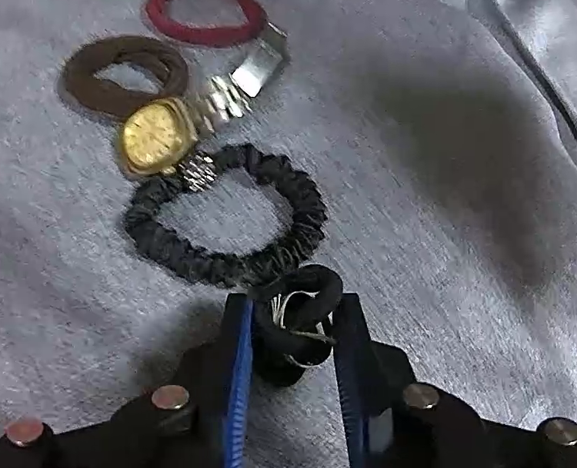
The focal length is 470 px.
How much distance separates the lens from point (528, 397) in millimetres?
142

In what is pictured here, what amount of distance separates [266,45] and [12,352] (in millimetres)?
155

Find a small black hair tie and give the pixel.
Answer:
(299, 328)

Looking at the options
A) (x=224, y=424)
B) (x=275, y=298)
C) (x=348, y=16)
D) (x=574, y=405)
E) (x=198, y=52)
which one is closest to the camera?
(x=224, y=424)

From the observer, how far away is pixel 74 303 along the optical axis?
126 mm

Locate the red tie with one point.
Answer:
[205, 10]

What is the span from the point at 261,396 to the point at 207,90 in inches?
4.32

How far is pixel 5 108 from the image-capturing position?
154 mm

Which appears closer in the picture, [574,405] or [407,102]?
[574,405]

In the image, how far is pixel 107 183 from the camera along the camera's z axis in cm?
14.7

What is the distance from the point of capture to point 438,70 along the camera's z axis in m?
0.20

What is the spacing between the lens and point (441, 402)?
74 millimetres

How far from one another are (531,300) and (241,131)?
125mm

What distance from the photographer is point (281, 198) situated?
0.15 m

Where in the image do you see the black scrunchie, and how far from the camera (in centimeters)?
(226, 216), 14.9 centimeters

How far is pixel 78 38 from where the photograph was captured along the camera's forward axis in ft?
0.58

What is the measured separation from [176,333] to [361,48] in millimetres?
149

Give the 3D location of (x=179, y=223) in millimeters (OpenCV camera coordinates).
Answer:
(-34, -3, 146)

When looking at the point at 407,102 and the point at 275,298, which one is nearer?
the point at 275,298

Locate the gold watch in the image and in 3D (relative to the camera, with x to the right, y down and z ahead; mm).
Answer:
(155, 137), at (-44, -31, 149)

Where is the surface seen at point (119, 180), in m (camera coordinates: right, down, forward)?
(-0.056, -0.017, 0.149)

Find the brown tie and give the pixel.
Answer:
(126, 74)
